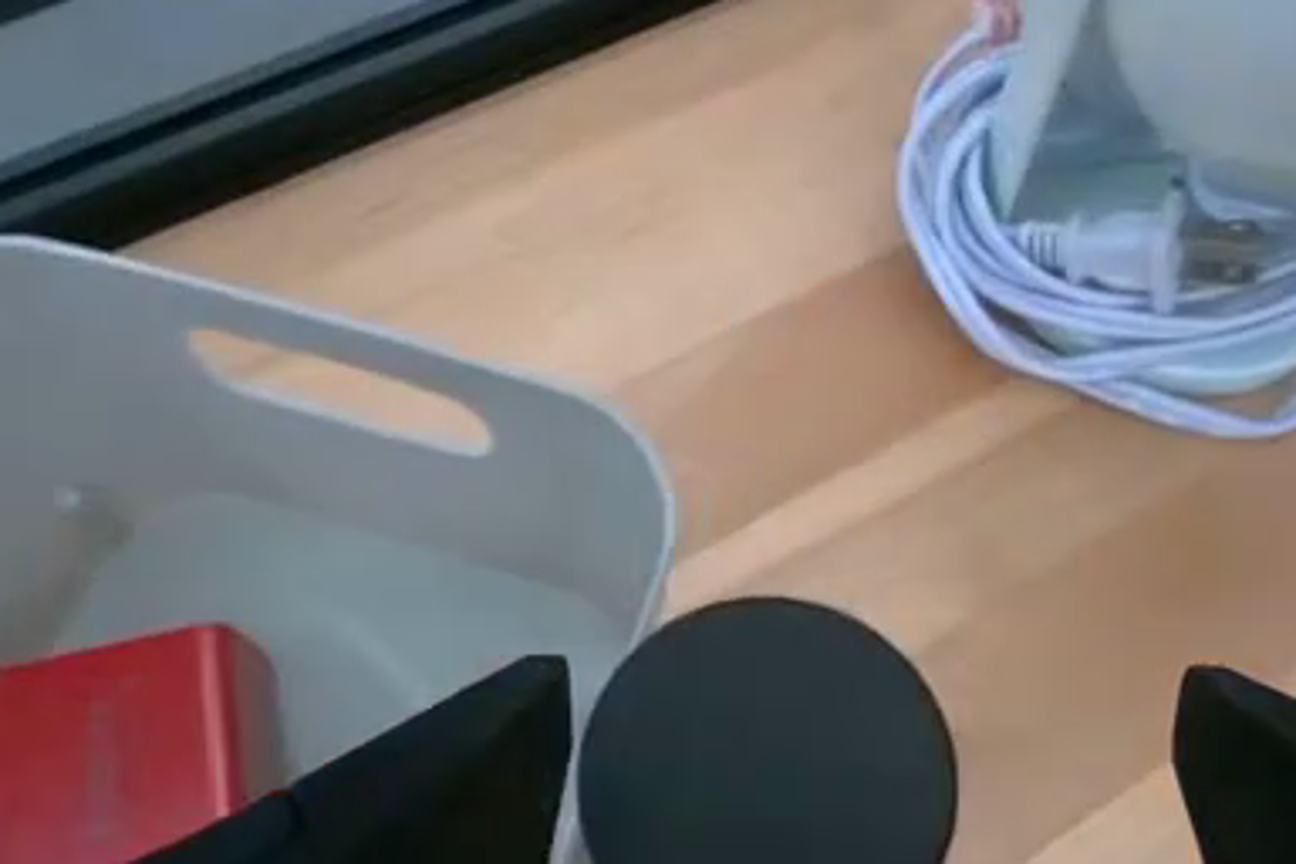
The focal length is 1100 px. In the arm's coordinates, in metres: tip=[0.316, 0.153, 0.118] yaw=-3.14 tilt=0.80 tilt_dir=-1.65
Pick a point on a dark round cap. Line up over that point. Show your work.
Dark round cap: pixel (771, 784)
Spot straight below the gripper: (830, 768)
Gap right in the picture ≈ -0.007 m
Gap up in the picture ≈ -0.002 m
Picture right, in the arm's axes = (cos(yaw), sin(yaw)) = (cos(-3.14), sin(-3.14)) = (-1.000, -0.002)
Picture up, in the arm's axes = (-sin(yaw), cos(yaw)) = (0.002, -1.000)
Move = gap right * picture right + gap up * picture up = -0.007 * (-1.000, -0.002) + (-0.002) * (0.002, -1.000) = (0.007, 0.002) m
Target = tip + move = (0.316, 0.153) + (0.007, 0.002) = (0.323, 0.155) m
Length of the move = sqrt(0.007^2 + 0.002^2) = 0.007 m
Lined up already (within 0.02 m)? 0.007 < 0.02, so yes
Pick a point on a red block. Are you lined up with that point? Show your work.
Red block: pixel (129, 757)
Spot straight below the gripper: (830, 768)
Gap right in the picture ≈ -0.117 m
Gap up in the picture ≈ 0.015 m
Picture right, in the arm's axes = (cos(yaw), sin(yaw)) = (cos(-3.14), sin(-3.14)) = (-1.000, -0.002)
Picture up, in the arm's axes = (-sin(yaw), cos(yaw)) = (0.002, -1.000)
Move = gap right * picture right + gap up * picture up = -0.117 * (-1.000, -0.002) + 0.015 * (0.002, -1.000) = (0.117, -0.015) m
Target = tip + move = (0.316, 0.153) + (0.117, -0.015) = (0.433, 0.138) m
Length of the move = sqrt(0.117^2 + (-0.015)^2) = 0.118 m
Lined up (within 0.02 m)? 0.118 >= 0.02, so no
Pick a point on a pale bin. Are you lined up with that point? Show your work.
Pale bin: pixel (285, 541)
Spot straight below the gripper: (830, 768)
Gap right in the picture ≈ -0.107 m
Gap up in the picture ≈ 0.069 m
Picture right, in the arm's axes = (cos(yaw), sin(yaw)) = (cos(-3.14), sin(-3.14)) = (-1.000, -0.002)
Picture up, in the arm's axes = (-sin(yaw), cos(yaw)) = (0.002, -1.000)
Move = gap right * picture right + gap up * picture up = -0.107 * (-1.000, -0.002) + 0.069 * (0.002, -1.000) = (0.107, -0.069) m
Target = tip + move = (0.316, 0.153) + (0.107, -0.069) = (0.423, 0.084) m
Length of the move = sqrt(0.107^2 + (-0.069)^2) = 0.127 m
Lined up (within 0.02 m)? 0.127 >= 0.02, so no
